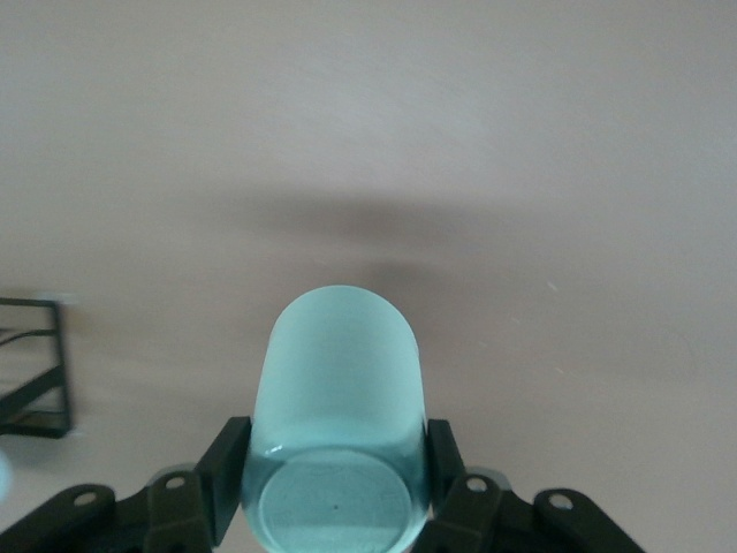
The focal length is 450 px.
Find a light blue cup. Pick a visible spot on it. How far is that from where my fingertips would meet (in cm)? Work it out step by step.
Where the fingertips would meet: at (342, 440), depth ≈ 16.4 cm
Light blue cup: at (336, 469), depth ≈ 12.2 cm
Forward = object depth - fingertip depth = 12.2 - 16.4 = -4.2 cm
Right of the fingertips ≈ 0.1 cm
Down from the fingertips ≈ -0.7 cm
Distance = √(forward² + right² + down²) = √((-4.2)² + 0.1² + (-0.7)²) = 4.3 cm
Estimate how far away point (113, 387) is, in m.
0.410
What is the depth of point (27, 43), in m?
0.336
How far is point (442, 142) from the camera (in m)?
0.351
